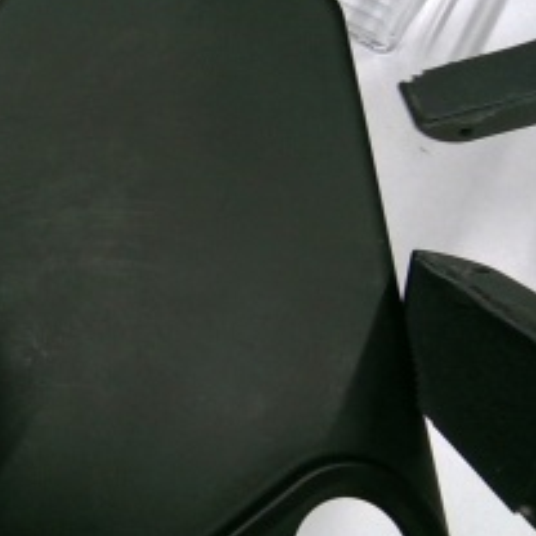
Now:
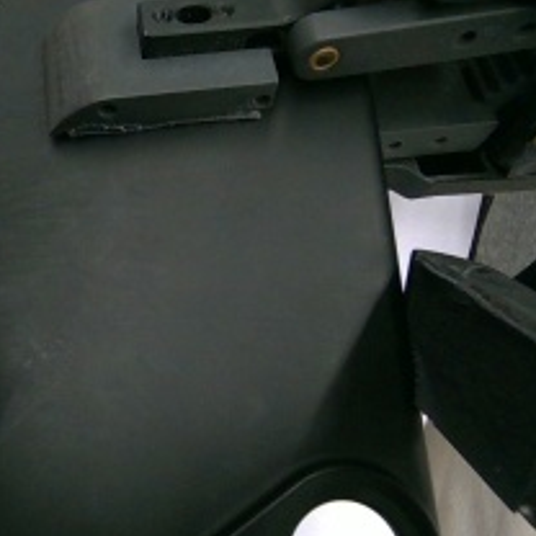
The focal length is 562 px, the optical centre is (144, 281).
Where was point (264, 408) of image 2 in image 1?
moved
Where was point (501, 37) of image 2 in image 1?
moved
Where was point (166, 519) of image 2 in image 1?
moved
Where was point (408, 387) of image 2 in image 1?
on the gripper
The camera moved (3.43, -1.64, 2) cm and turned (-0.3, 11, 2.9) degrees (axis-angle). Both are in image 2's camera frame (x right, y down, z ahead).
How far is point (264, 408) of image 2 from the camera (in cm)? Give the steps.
Same point in image 1: it moved, so can't triangulate
Depth ≈ 8.5 cm
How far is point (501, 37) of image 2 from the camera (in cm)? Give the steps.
Same point in image 1: it moved, so can't triangulate
Depth ≈ 9.3 cm
